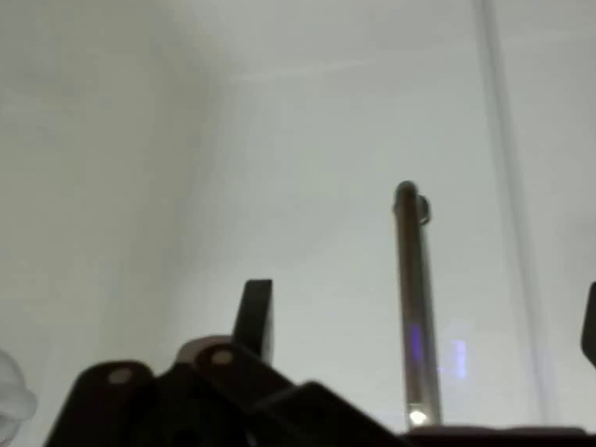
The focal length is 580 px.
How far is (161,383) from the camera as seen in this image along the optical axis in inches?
4.58

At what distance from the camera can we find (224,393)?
4.15 inches

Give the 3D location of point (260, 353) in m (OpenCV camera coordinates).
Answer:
(-0.008, 0.028, 0.126)

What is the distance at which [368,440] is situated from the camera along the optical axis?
86mm

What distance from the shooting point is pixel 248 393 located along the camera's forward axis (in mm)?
104

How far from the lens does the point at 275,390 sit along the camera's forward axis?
0.337 ft

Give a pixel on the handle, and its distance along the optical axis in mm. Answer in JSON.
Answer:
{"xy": [418, 301], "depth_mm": 388}

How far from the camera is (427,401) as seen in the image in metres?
0.355

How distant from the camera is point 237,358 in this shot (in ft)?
0.381

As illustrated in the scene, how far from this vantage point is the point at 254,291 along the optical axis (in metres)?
0.146

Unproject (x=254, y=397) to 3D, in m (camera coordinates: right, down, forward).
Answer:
(-0.008, 0.031, 0.103)

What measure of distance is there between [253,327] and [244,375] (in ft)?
0.070

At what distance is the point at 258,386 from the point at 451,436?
0.036m
